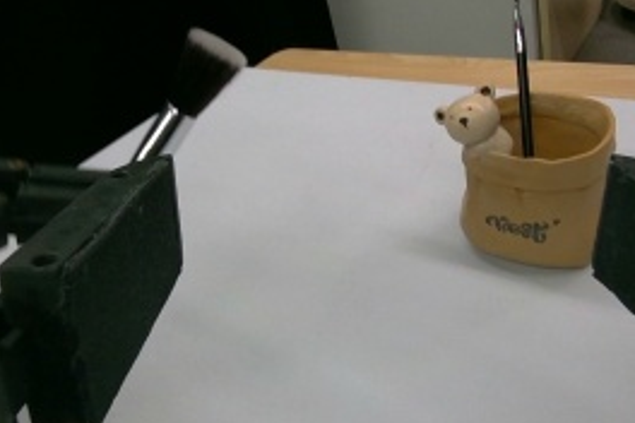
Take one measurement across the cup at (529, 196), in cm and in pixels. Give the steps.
Physical size ≈ 9.7 cm
Opposite edges: (516, 261), (550, 94)
Size in the image = √((550 − 516)² + (261 − 94)²) = 170 px
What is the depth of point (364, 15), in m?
1.787
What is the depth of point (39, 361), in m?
0.064
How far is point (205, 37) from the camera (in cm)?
20.1
